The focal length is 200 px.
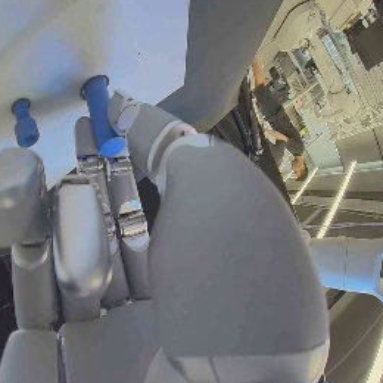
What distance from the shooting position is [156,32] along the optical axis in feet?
0.401

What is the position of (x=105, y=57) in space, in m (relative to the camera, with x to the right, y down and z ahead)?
(-0.054, -0.069, 0.107)

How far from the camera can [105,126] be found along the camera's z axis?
0.356 ft

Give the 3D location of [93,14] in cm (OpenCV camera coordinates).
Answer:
(-4.8, -7.2, 7.6)

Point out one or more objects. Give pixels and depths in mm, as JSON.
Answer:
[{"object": "blue peg", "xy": [100, 115], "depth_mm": 110}]

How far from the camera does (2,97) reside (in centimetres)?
6.9

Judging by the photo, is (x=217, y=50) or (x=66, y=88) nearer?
(x=66, y=88)

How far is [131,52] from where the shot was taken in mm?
121

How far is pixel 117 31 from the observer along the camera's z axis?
0.319 feet

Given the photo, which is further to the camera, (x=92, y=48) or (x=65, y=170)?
(x=65, y=170)

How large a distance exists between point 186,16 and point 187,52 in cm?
4.5

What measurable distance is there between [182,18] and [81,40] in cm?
7.7

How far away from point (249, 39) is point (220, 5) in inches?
4.63

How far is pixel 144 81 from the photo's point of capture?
0.547 ft

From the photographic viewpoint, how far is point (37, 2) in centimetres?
5.0

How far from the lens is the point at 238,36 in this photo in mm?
207

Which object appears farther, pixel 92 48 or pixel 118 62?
pixel 118 62

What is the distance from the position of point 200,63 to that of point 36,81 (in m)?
0.179
